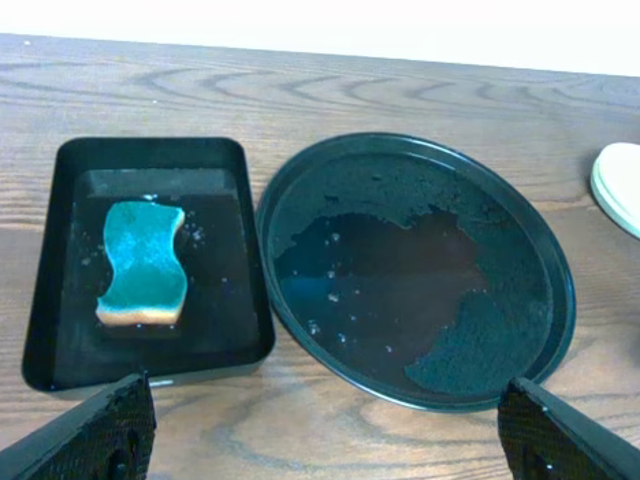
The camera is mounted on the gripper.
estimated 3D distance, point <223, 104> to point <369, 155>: 20.8 cm
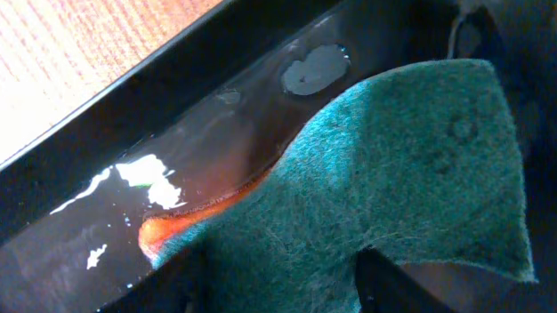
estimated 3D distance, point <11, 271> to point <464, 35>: 18.6 cm
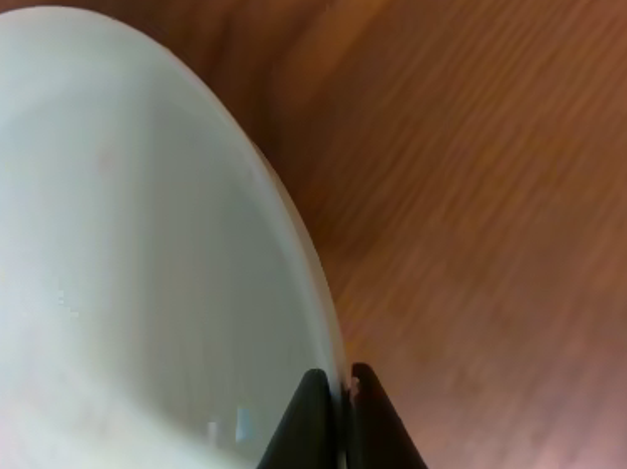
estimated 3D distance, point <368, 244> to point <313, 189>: 2.6 cm
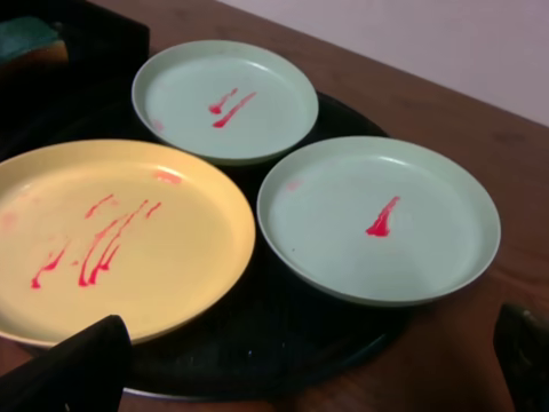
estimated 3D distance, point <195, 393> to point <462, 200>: 24.9 cm
